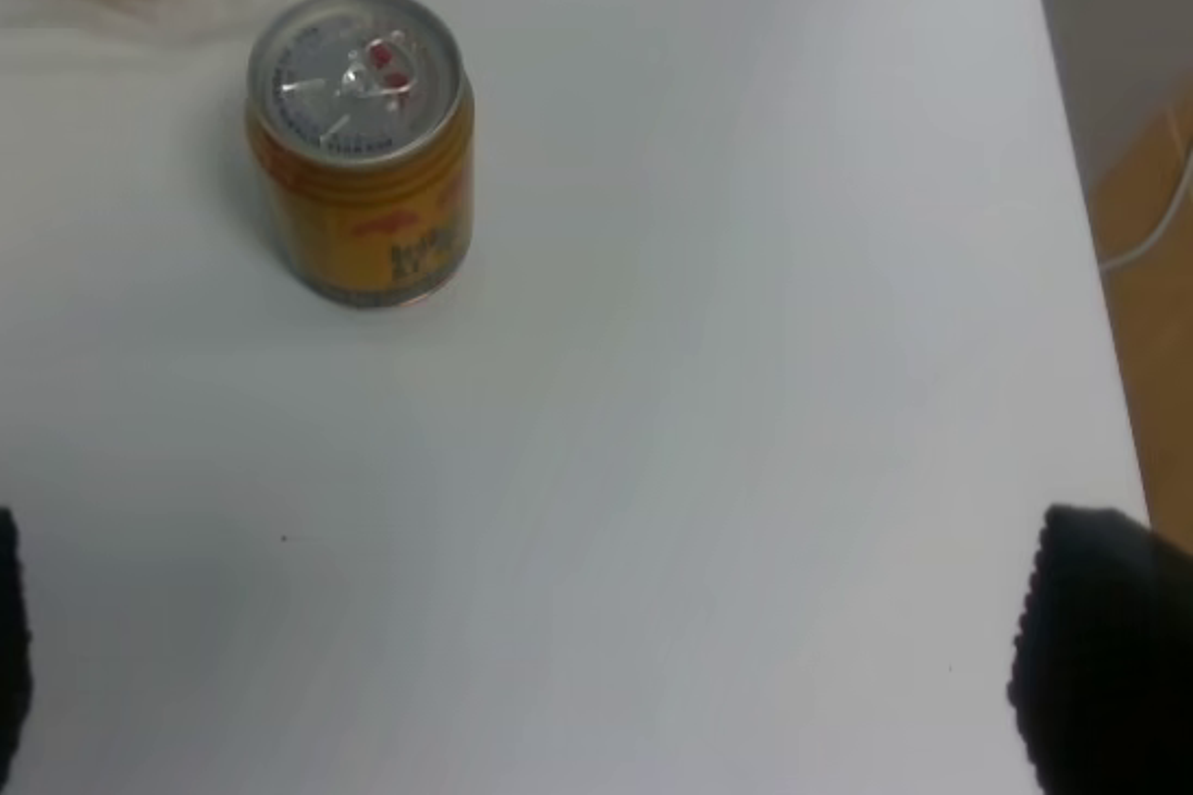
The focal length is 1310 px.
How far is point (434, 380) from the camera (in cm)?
41.4
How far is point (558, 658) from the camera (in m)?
0.378
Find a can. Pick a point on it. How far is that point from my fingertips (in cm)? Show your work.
Where the fingertips would meet: pixel (542, 617), depth: about 12.0 cm
Can: pixel (358, 118), depth: about 35.8 cm
Ahead = object depth - fingertip depth = 35.8 - 12.0 = 23.8 cm
Right of the fingertips: about -4.1 cm
Down from the fingertips: about -7.5 cm
Distance = sqrt(ahead^2 + right^2 + down^2) = sqrt(23.8^2 + (-4.1)^2 + (-7.5)^2) = 25.3 cm
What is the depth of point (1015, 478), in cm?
40.5
